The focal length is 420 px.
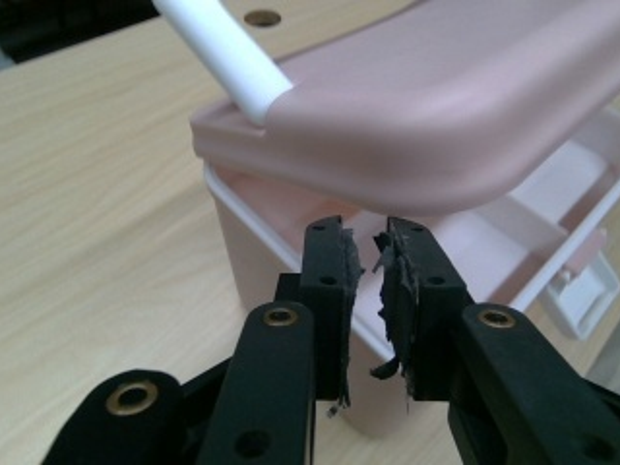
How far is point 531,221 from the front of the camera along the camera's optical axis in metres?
0.21

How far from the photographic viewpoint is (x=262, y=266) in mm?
217

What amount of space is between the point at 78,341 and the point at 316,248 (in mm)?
259

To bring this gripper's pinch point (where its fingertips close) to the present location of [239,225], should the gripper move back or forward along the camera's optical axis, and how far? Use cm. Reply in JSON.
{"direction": "forward", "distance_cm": 9.0}

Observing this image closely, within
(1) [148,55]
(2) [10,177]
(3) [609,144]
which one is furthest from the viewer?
(1) [148,55]

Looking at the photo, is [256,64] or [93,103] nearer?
[256,64]

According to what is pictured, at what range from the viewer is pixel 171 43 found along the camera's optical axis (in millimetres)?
513

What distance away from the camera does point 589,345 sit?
295 mm

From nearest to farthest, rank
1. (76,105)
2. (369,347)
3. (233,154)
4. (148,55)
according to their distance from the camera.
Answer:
(369,347) → (233,154) → (76,105) → (148,55)

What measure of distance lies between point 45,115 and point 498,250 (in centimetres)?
43.4

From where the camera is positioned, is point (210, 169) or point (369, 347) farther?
point (210, 169)

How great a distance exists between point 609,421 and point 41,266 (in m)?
0.36

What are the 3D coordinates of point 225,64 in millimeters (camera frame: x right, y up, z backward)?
(-32, 65, -164)

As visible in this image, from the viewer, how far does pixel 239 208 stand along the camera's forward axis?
0.633 ft

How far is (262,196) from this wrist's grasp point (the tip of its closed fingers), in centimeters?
12.7

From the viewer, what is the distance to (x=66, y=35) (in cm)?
163.4

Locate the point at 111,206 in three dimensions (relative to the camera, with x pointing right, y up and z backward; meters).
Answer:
(-0.165, 0.022, -0.358)

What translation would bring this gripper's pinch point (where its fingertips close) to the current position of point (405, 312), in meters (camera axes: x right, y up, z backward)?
(0.004, -0.009, 0.029)

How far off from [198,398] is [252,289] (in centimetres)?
19.2

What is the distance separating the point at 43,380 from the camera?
0.890 ft

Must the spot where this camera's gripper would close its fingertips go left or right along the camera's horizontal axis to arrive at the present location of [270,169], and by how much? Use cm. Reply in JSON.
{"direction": "left", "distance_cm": 3.0}

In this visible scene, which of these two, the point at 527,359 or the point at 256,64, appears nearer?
the point at 527,359

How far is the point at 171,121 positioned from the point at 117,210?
119mm

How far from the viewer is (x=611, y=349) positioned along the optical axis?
1.235ft

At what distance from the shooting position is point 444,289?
0.07m

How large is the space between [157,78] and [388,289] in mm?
456

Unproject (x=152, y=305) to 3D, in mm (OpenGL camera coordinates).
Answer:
(-112, -52, -304)
